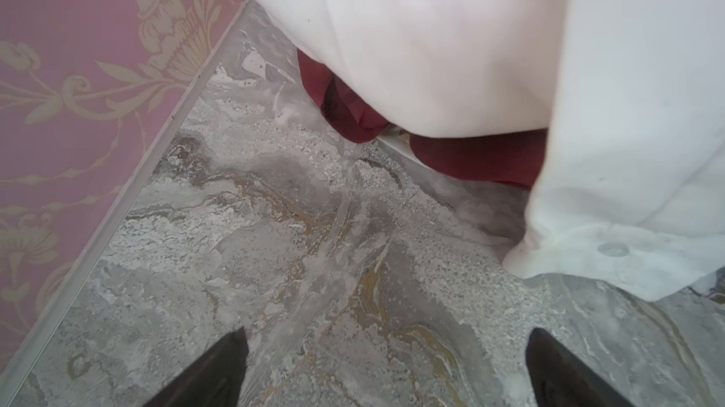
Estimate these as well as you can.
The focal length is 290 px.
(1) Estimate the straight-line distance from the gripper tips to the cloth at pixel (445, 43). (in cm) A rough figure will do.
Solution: 11 cm
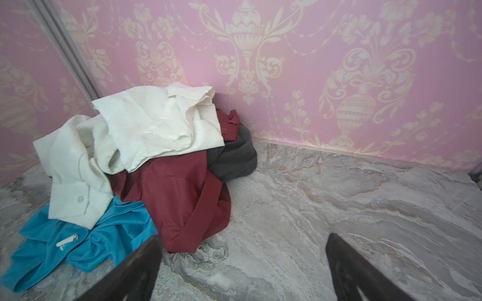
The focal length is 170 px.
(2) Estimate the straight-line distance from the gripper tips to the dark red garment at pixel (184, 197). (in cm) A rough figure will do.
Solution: 21 cm
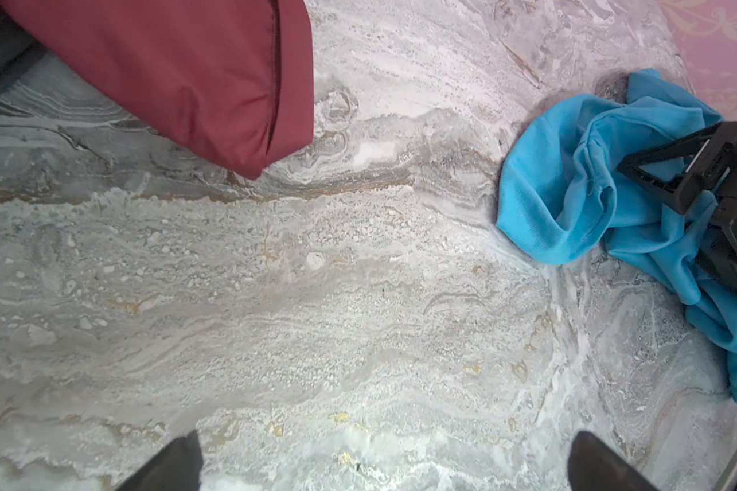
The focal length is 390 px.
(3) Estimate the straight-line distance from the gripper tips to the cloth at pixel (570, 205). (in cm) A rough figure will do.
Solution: 27 cm
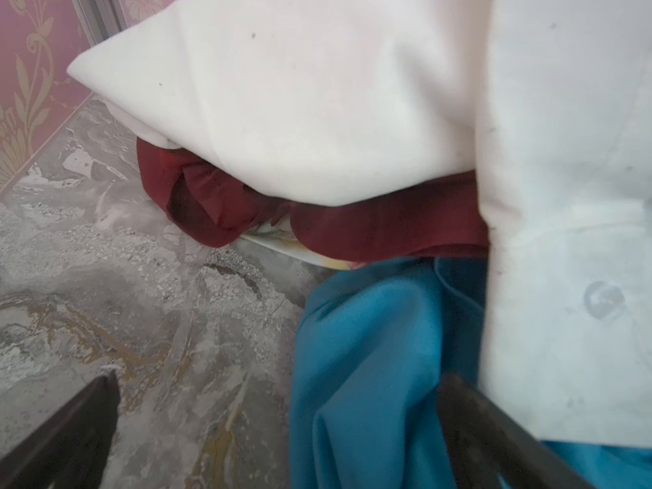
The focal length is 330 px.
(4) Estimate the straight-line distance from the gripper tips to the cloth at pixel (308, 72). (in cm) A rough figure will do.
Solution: 9 cm
